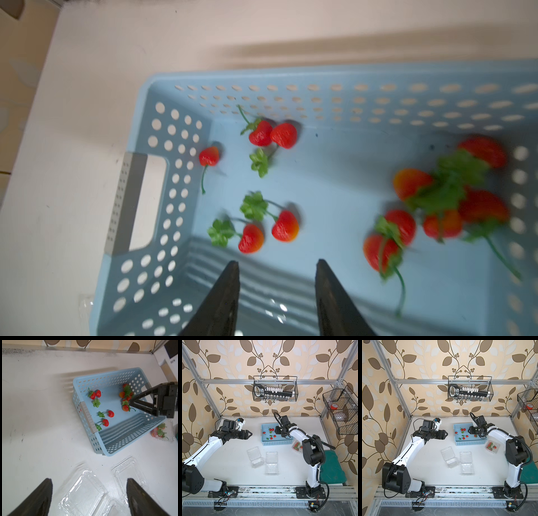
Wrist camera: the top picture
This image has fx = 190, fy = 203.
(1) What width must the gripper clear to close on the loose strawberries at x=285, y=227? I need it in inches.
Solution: 0.9 inches.
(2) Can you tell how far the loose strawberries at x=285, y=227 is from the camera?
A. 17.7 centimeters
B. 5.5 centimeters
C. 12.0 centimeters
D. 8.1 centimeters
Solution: A
